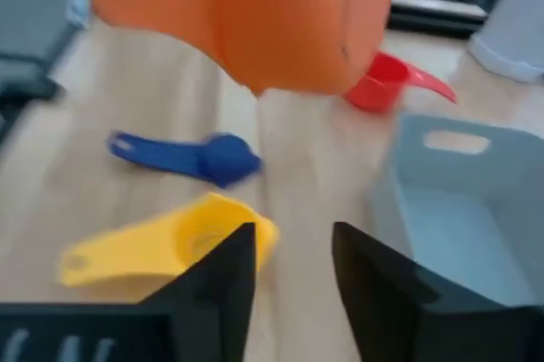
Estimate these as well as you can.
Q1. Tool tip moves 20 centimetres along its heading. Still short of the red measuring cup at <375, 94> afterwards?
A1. Yep

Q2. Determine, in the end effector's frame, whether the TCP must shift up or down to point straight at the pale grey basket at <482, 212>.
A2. down

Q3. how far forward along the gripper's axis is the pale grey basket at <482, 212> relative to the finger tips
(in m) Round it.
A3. 0.19

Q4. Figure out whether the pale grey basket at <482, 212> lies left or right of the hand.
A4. right

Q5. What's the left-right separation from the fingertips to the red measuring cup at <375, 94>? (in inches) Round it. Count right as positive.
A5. +5

